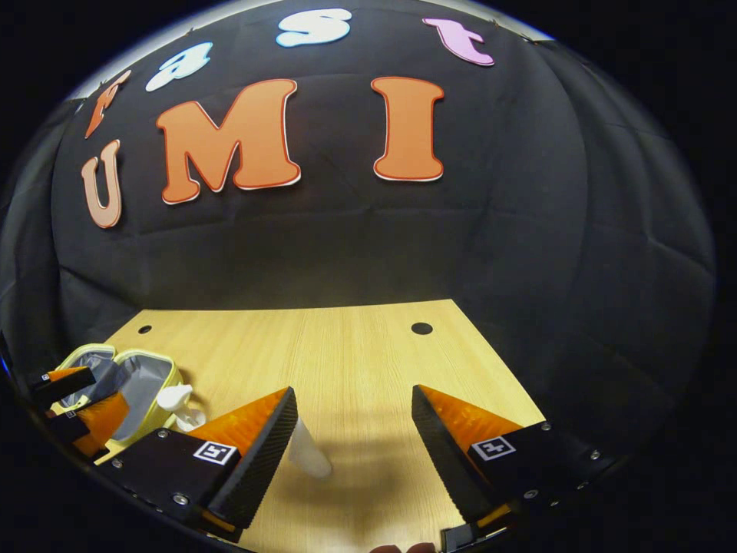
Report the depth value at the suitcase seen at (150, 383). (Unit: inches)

approx. 12.6 inches

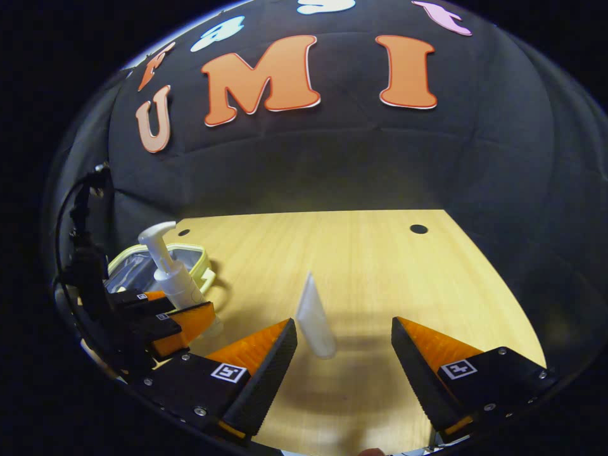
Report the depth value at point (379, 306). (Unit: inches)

approx. 12.0 inches

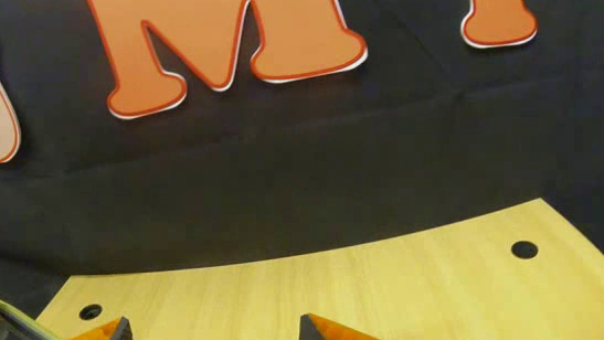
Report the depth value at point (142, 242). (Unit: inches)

approx. 23.7 inches

